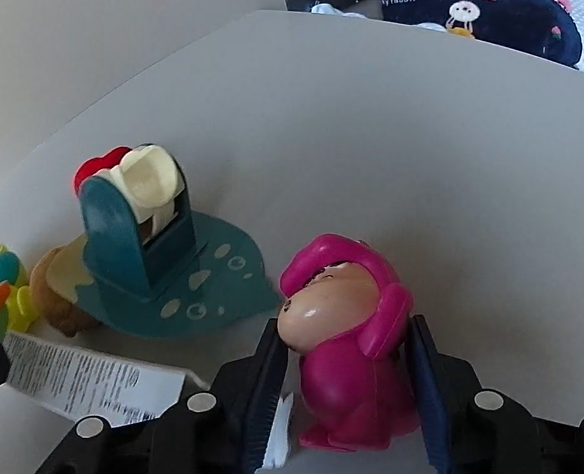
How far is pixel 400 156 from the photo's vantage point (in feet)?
0.61

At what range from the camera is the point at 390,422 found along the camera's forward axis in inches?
3.61

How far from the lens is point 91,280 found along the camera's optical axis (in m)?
0.15

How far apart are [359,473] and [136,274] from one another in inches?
4.21

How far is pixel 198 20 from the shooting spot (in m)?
0.40

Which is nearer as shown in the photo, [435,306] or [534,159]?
[435,306]

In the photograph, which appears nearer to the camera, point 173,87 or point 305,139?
point 305,139

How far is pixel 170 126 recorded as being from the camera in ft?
0.89

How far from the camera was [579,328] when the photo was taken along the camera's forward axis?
10.7 centimetres

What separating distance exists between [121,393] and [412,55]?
0.28 metres

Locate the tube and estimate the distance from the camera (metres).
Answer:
[89, 375], 0.118 metres

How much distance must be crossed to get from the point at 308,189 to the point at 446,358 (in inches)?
4.57

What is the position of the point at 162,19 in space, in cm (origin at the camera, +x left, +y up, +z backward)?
(15.5, 24.2, -36.8)

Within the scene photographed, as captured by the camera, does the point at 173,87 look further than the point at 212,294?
Yes

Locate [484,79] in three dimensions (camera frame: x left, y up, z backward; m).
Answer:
(-0.125, 0.107, -0.217)

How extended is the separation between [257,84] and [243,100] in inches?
0.93

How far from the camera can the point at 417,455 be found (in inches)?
3.93

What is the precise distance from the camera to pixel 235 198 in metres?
0.20
